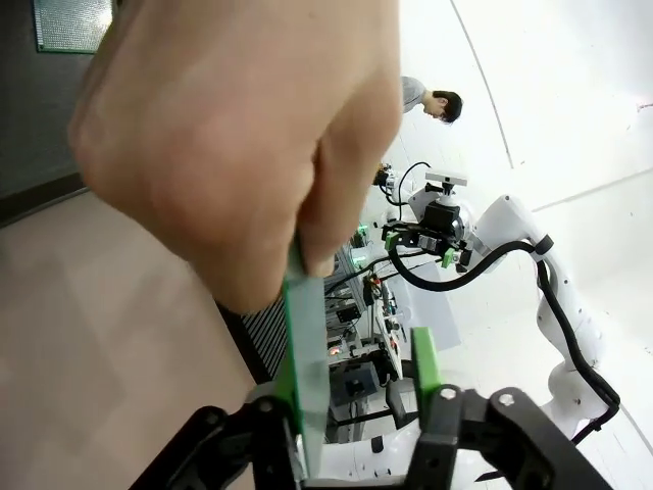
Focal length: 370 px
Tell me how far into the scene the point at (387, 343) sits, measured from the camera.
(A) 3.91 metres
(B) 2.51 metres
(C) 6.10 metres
B
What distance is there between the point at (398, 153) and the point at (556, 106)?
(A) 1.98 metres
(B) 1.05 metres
A
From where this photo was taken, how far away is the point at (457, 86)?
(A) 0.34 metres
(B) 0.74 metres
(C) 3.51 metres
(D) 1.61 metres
C
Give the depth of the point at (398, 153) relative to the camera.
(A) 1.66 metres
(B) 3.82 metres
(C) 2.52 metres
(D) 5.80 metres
B
